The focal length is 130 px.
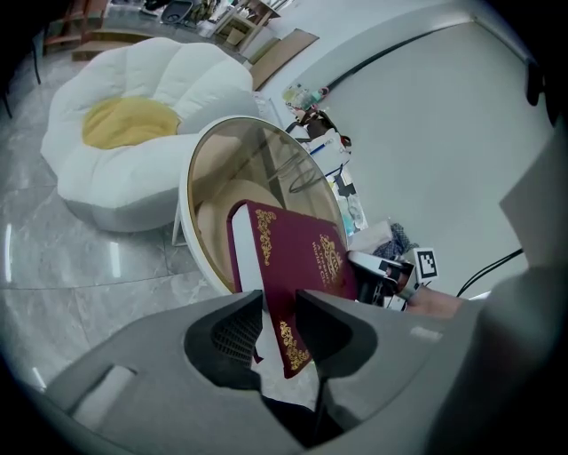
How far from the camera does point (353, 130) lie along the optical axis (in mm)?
747

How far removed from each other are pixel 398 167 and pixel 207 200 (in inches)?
38.25

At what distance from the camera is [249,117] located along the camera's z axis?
0.32 m

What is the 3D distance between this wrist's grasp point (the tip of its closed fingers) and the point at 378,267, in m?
0.19

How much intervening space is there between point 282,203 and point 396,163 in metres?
0.71

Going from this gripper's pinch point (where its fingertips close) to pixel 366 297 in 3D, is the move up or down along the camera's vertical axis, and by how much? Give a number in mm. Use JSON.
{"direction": "down", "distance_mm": 94}

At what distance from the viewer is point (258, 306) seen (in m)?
0.10

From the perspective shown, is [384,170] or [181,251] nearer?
[181,251]

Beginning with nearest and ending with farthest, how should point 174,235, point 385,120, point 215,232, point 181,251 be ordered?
1. point 174,235
2. point 215,232
3. point 181,251
4. point 385,120

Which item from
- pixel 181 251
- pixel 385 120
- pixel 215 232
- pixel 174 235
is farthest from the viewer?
pixel 385 120

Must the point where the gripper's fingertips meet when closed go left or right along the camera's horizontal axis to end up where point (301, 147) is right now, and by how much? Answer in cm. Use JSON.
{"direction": "right", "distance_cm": 7.1}

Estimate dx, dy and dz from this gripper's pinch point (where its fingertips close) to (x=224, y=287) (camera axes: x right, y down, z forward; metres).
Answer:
(-0.085, 0.030, 0.053)

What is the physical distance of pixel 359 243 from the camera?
633 millimetres

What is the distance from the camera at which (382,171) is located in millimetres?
654

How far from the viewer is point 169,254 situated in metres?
0.45

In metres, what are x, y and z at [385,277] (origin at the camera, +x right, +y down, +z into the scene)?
(0.185, 0.094, 0.197)

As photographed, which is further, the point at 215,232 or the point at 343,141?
the point at 343,141

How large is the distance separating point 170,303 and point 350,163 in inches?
47.69

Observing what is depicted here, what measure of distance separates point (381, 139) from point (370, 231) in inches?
22.97

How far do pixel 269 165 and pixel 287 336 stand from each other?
1.907 ft

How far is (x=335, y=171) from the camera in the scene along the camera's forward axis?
670 mm

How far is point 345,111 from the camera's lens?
766 millimetres

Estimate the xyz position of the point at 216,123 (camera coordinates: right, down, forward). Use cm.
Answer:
(-14.1, -21.6, 22.9)

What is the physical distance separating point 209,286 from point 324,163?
2.790 ft

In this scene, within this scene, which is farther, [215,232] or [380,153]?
[380,153]

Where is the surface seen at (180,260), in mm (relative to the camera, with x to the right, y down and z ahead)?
(-424, 149, 472)

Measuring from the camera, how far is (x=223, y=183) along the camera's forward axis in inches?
18.94
